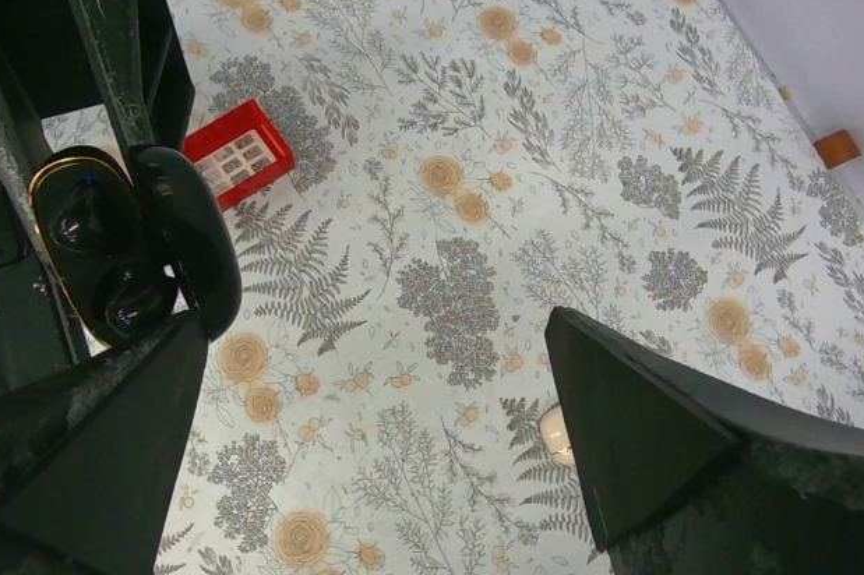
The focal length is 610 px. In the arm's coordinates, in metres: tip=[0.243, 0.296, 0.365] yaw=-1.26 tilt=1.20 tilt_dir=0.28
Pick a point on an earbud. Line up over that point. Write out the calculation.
Earbud: at (88, 225)
Spot straight below the gripper: (348, 408)
Offset right in the image ≈ -0.066 m
Offset up in the image ≈ 0.019 m
Image right, in the arm's axes = (cos(yaw), sin(yaw)) = (cos(-1.26), sin(-1.26)) = (0.306, -0.952)
Image up, in the arm's axes = (-sin(yaw), cos(yaw)) = (0.952, 0.306)
Move = offset right * image right + offset up * image up = -0.066 * (0.306, -0.952) + 0.019 * (0.952, 0.306) = (-0.002, 0.069) m
New position = tip + move = (0.243, 0.296) + (-0.002, 0.069) = (0.241, 0.365) m
Length of the move = sqrt((-0.002)^2 + 0.069^2) = 0.069 m
Lined up before the move (within 0.02 m)? 0.069 >= 0.02, so no
